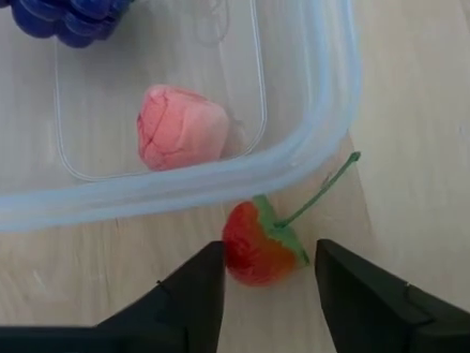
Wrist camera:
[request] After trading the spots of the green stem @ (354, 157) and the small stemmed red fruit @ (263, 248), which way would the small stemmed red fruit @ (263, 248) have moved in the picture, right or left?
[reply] right
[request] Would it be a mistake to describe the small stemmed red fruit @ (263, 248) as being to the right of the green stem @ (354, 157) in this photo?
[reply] yes
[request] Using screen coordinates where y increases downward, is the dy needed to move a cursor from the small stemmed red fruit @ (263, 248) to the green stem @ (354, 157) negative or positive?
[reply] negative
